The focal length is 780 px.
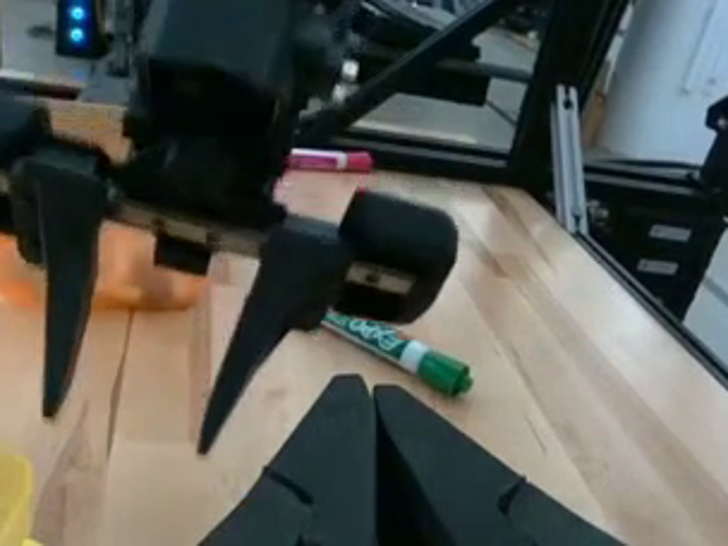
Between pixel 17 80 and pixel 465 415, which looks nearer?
pixel 465 415

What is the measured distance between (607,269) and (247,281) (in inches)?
12.04

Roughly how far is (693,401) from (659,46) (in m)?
3.40

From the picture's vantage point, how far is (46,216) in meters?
0.24

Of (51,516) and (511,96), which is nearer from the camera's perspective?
(51,516)

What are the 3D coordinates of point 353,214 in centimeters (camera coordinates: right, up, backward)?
(-0.4, 2.0, -26.9)

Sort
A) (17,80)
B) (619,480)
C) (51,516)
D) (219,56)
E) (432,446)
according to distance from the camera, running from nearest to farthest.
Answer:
(432,446) < (219,56) < (51,516) < (619,480) < (17,80)

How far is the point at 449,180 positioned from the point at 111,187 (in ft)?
1.74

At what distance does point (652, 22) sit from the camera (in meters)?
3.48

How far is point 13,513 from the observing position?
0.720 feet

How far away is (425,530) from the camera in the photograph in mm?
75

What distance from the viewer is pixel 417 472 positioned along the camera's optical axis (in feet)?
0.26

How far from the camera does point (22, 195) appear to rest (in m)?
0.25

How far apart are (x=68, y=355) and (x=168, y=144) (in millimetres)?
79

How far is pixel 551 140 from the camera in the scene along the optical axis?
2.537 ft

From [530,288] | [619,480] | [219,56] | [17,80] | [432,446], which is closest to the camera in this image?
[432,446]

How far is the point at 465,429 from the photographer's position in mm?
394

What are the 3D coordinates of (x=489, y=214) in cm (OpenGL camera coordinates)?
(11.0, 5.2, -70.3)

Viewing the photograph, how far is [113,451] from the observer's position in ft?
1.05

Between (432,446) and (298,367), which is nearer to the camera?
(432,446)

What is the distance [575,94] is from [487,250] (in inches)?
9.51

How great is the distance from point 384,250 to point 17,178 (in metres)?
0.12

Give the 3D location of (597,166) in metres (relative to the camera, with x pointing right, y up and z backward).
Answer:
(0.248, 0.114, -0.851)
